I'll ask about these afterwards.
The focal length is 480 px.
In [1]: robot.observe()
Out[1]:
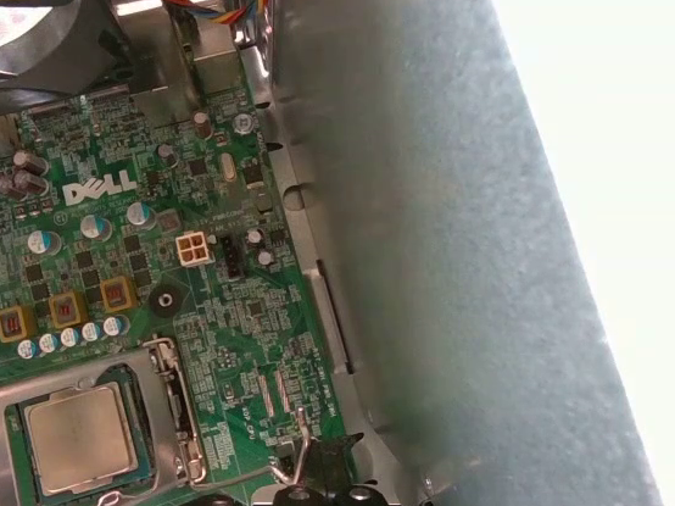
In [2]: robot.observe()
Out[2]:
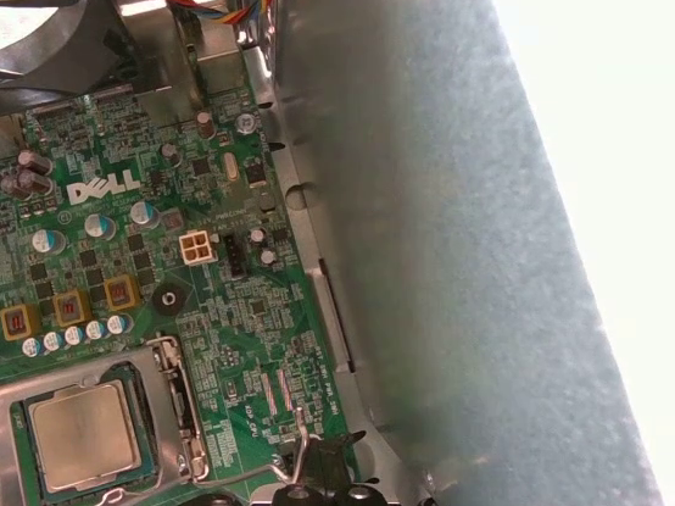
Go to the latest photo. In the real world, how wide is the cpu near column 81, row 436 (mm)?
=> Something like 33mm.
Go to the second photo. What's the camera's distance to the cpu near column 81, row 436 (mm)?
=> It's 162mm away.
